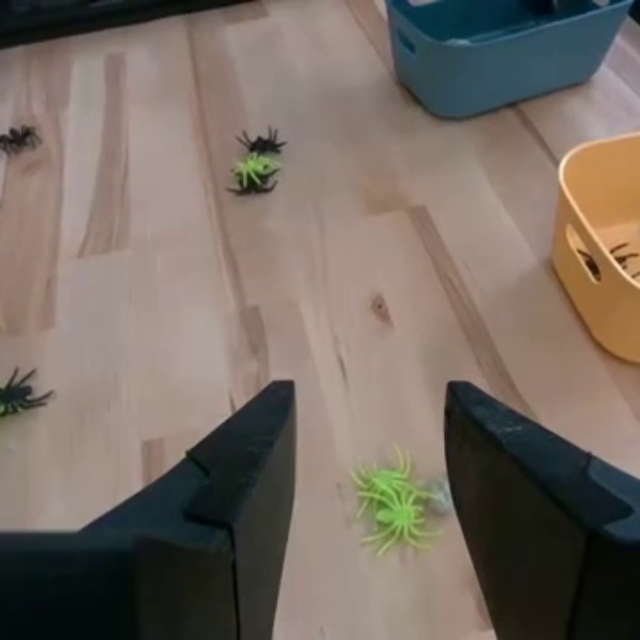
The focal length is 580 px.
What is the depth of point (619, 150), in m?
0.284
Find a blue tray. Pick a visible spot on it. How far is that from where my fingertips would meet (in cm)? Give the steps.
Where the fingertips would meet: at (383, 412), depth ~ 10.9 cm
Blue tray: at (486, 54), depth ~ 34.7 cm
Ahead = object depth - fingertip depth = 34.7 - 10.9 = 23.8 cm
Right of the fingertips ~ 8.5 cm
Down from the fingertips ~ -17.5 cm
Distance = sqrt(ahead**2 + right**2 + down**2) = sqrt(23.8**2 + 8.5**2 + (-17.5)**2) = 30.7 cm
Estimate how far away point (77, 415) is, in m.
0.276
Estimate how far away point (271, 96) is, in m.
0.426
